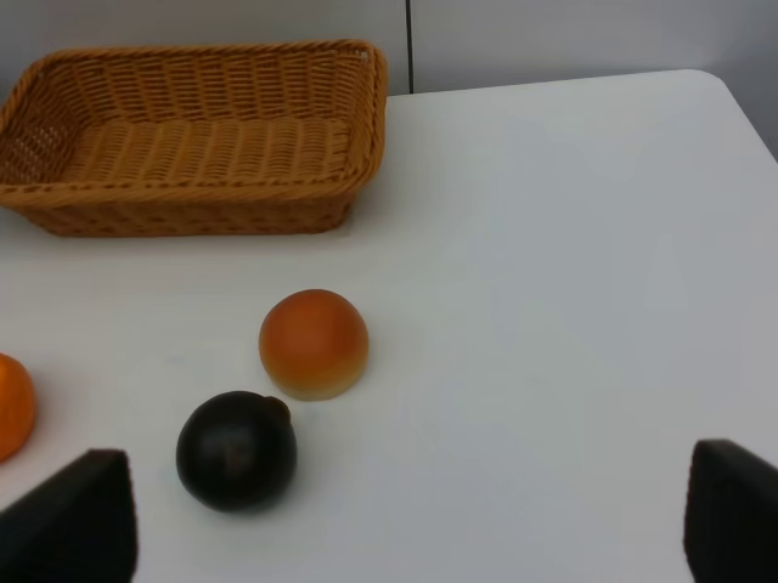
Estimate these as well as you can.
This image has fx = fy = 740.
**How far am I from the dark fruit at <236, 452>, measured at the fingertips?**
26.7 centimetres

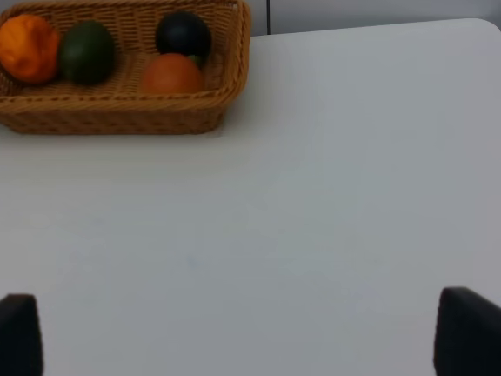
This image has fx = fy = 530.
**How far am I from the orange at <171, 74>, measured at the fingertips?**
44.3 centimetres

